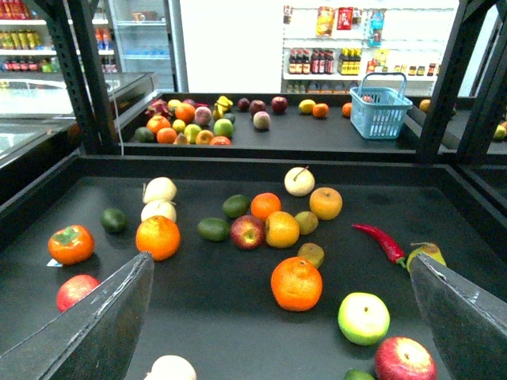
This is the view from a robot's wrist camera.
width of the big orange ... 9.6 cm
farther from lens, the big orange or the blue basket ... the blue basket
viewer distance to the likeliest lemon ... 181.6 cm
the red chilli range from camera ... 76.1 cm
